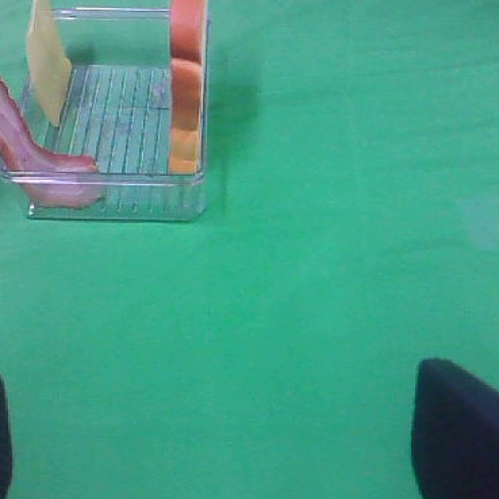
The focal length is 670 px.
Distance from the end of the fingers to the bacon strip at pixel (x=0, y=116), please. 0.36 metres
